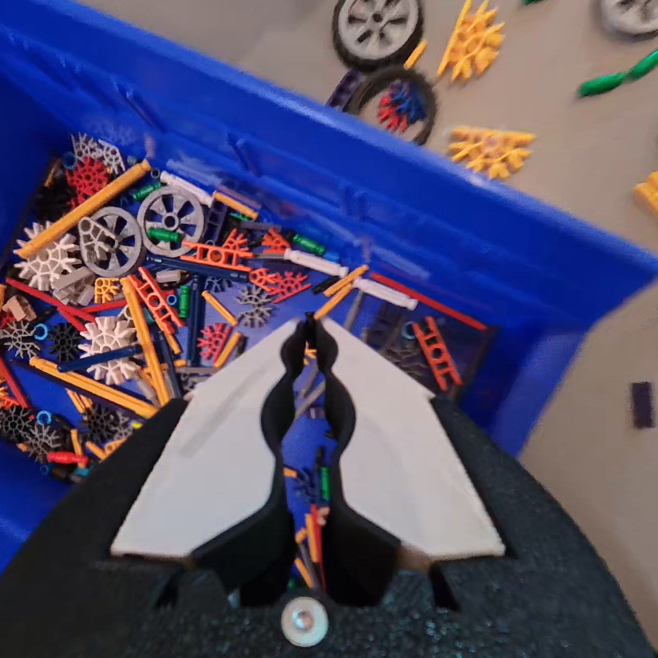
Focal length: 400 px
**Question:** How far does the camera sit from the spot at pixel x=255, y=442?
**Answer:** Somewhere near 3.2 in.

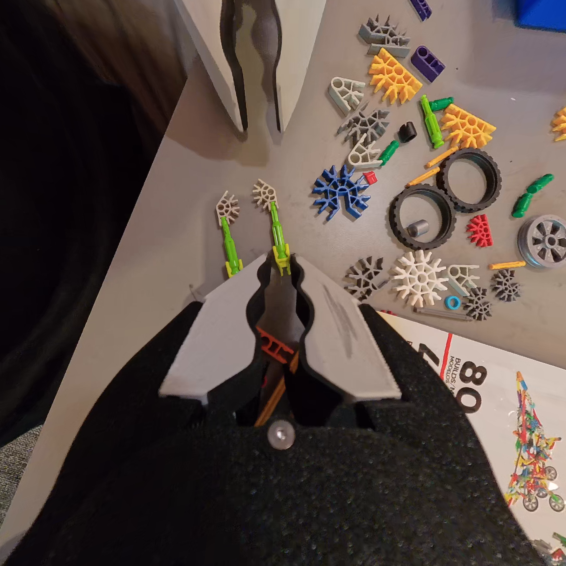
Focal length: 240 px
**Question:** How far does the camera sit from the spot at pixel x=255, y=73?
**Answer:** Somewhere near 6.2 in.

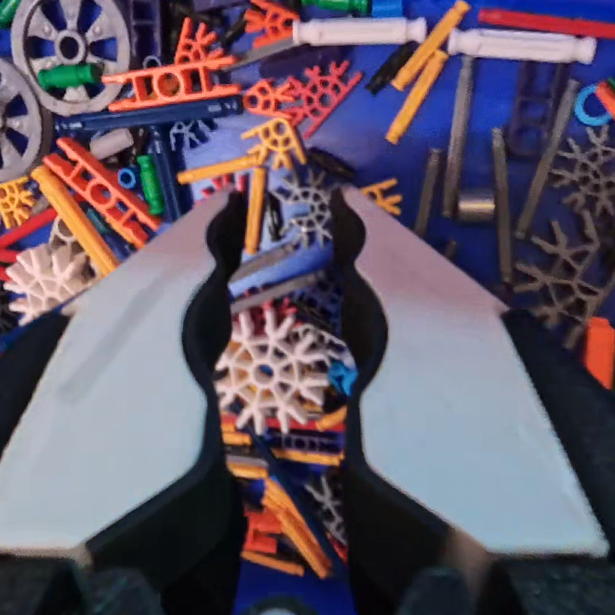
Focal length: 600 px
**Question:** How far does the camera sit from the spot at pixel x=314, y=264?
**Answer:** Somewhere near 7.0 in.

